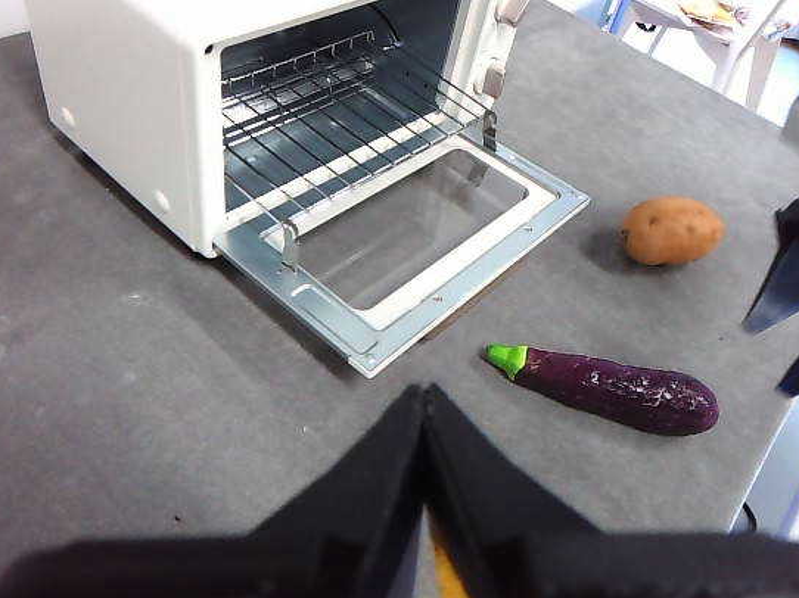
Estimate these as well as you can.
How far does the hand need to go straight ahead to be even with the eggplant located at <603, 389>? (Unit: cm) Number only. 31
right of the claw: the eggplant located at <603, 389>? Yes.
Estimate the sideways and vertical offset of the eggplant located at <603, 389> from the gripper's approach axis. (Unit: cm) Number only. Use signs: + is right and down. [13, 17]
